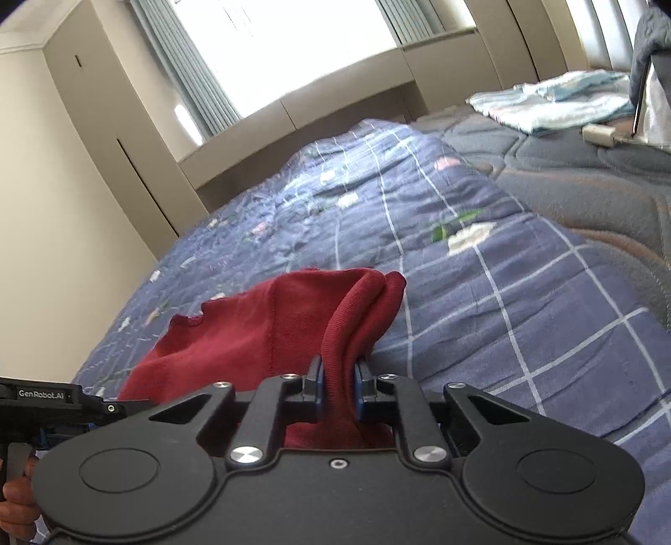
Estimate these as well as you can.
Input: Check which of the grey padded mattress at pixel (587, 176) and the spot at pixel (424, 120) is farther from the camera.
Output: the spot at pixel (424, 120)
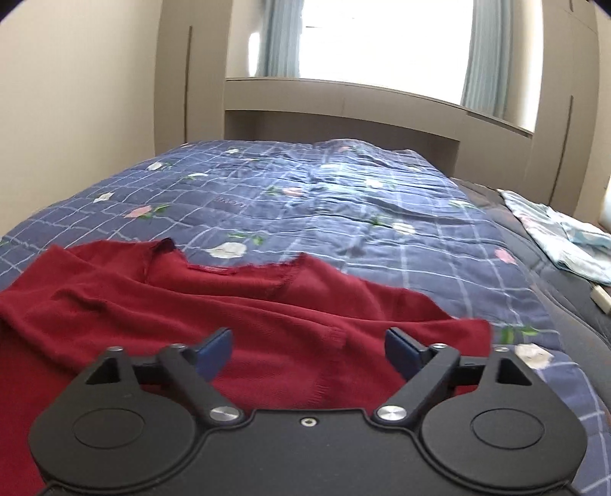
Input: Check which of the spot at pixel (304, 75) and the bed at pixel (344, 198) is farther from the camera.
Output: the spot at pixel (304, 75)
